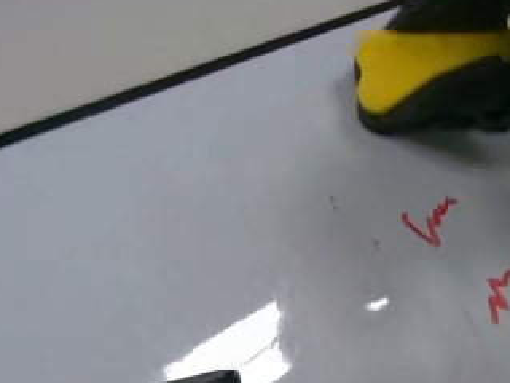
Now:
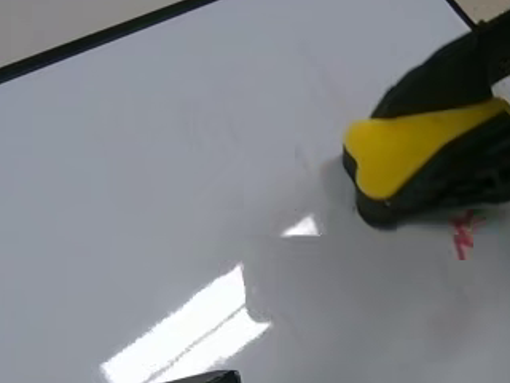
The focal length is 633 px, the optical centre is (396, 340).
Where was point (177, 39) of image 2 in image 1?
[228, 87]
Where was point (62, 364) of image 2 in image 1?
out of view
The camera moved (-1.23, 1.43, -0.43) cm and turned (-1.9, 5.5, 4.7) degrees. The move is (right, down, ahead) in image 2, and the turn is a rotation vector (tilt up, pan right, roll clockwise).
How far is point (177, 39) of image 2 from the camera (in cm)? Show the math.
Match in image 1: (228, 87)
Lens distortion: too large to triangulate
Depth by eye ≈ 22.3 cm
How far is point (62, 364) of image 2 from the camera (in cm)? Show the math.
Match in image 1: out of view, so can't triangulate
Depth by eye ≈ 16.7 cm
